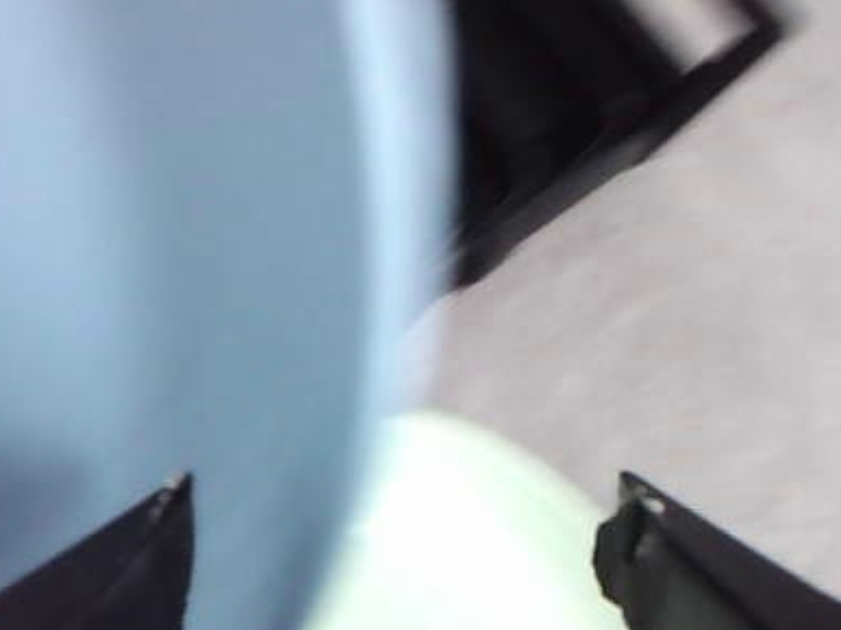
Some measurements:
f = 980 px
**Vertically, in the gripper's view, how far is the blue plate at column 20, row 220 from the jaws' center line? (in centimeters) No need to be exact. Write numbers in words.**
Up three centimetres

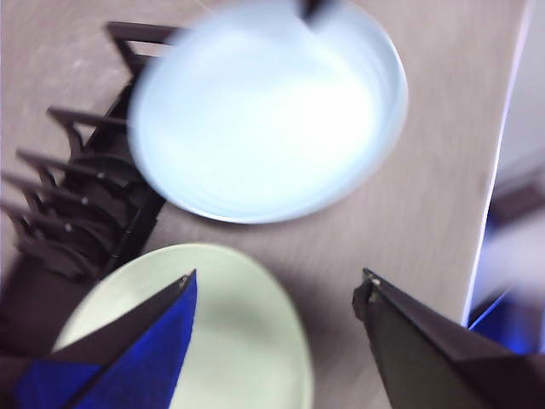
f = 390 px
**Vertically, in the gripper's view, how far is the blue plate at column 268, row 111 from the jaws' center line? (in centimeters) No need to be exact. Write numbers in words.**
Up three centimetres

